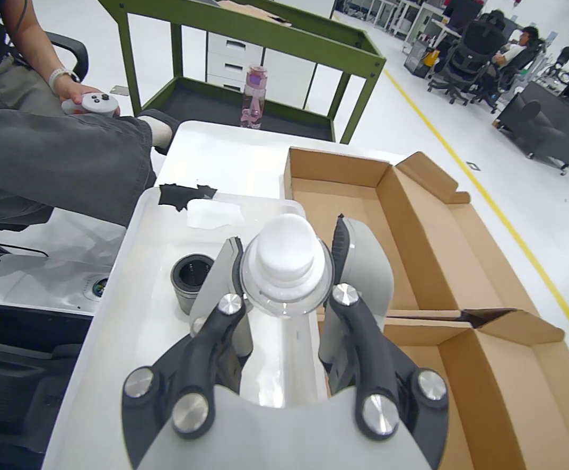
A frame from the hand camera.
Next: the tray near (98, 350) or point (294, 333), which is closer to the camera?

The tray near (98, 350) is closer.

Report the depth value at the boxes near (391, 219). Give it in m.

Close to 0.485m.

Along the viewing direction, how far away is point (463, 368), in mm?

That's 302mm.

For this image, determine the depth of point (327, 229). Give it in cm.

Looks like 45.3cm.

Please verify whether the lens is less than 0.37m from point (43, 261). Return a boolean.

False

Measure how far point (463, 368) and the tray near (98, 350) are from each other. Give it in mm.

They're about 403mm apart.

